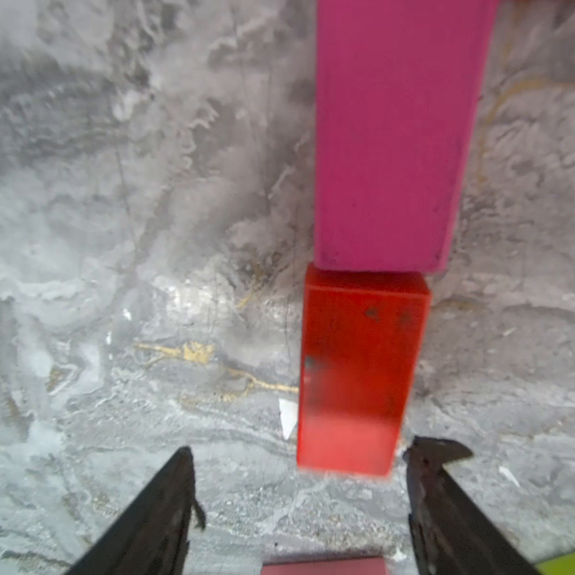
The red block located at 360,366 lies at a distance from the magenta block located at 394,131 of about 5.0 centimeters.
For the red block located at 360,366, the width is 2.8 centimeters.
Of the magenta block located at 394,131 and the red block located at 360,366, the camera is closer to the magenta block.
